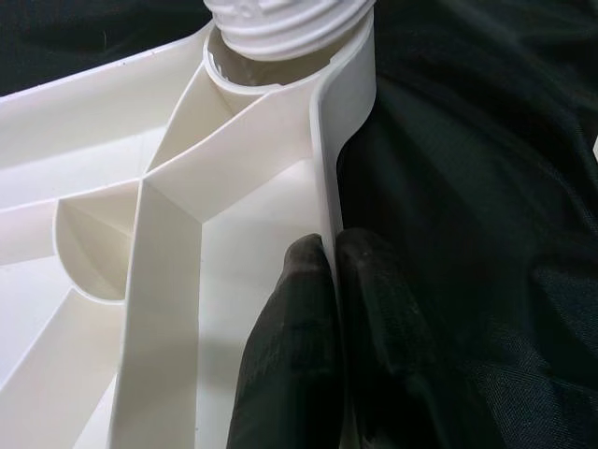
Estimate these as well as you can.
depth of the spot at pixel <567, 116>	11.5 cm
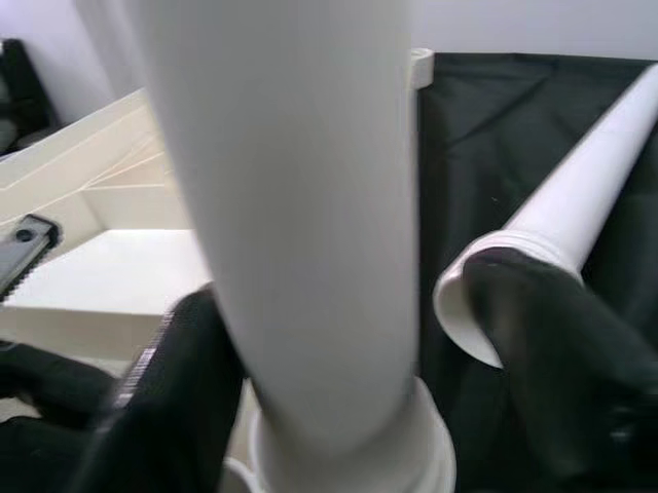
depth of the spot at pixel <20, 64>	78.2 cm
